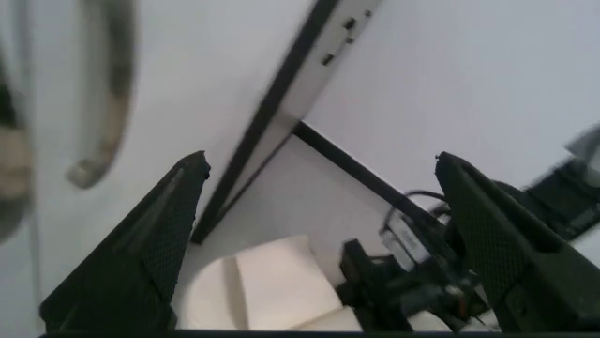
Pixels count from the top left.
distance camera to the point at (365,168) - 105.1 cm
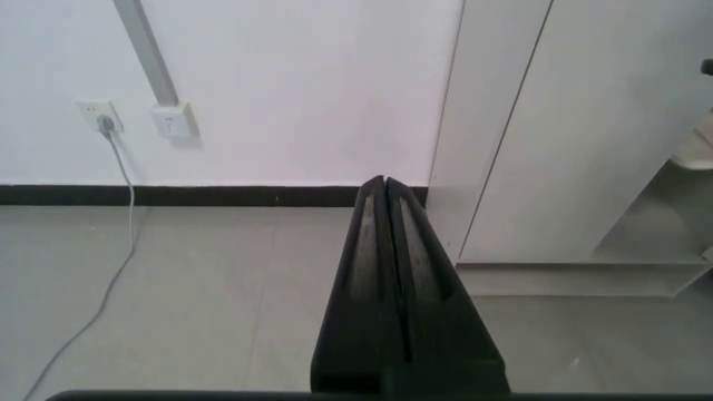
distance camera to the point at (386,68) - 64.1 cm
